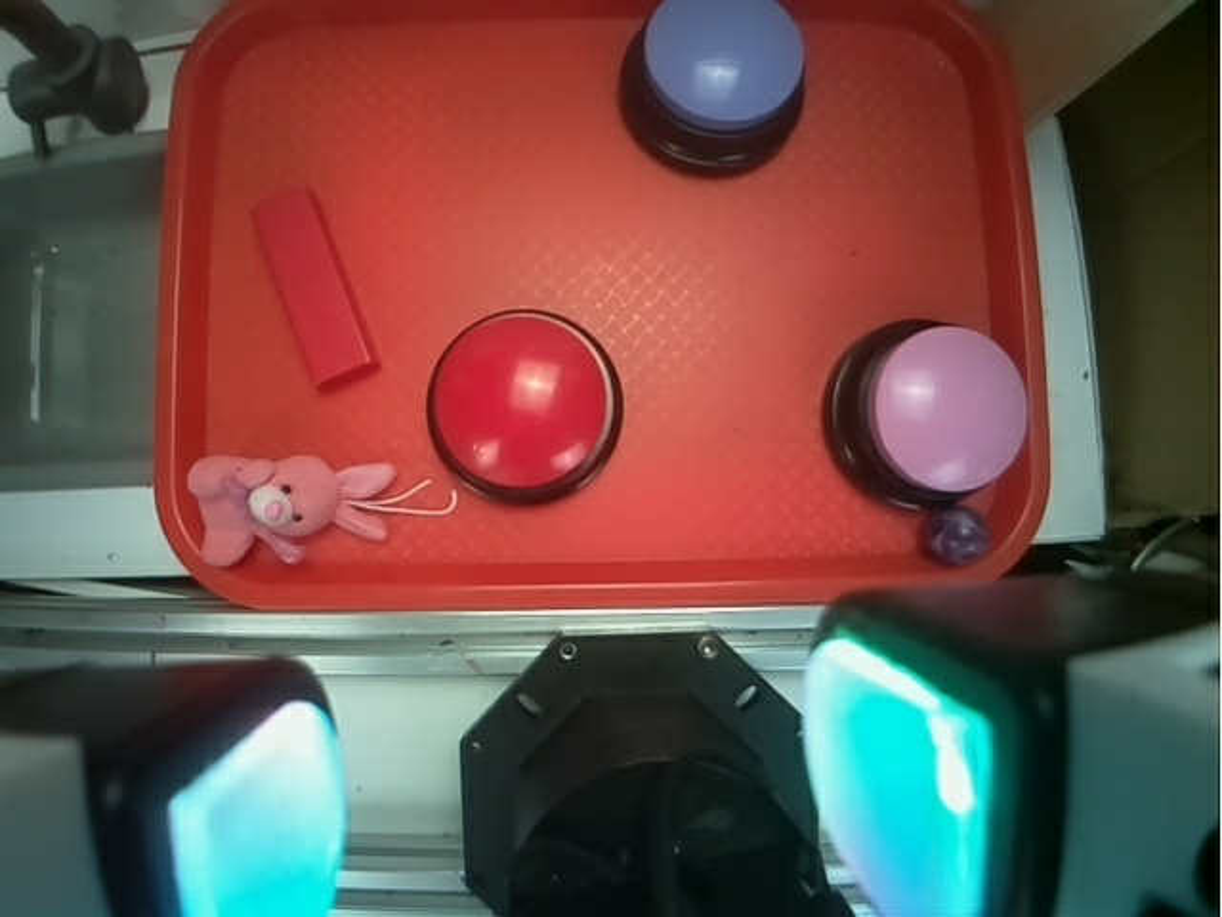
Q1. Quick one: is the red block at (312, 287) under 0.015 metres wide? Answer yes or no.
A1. No

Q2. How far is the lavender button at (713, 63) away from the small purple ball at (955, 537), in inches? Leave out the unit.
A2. 9.1

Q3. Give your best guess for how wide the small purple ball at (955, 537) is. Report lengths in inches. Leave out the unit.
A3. 1.1

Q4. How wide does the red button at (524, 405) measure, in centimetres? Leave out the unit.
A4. 8.0

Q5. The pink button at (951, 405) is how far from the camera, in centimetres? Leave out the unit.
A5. 25.9

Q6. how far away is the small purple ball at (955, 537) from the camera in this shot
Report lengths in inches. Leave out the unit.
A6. 10.7

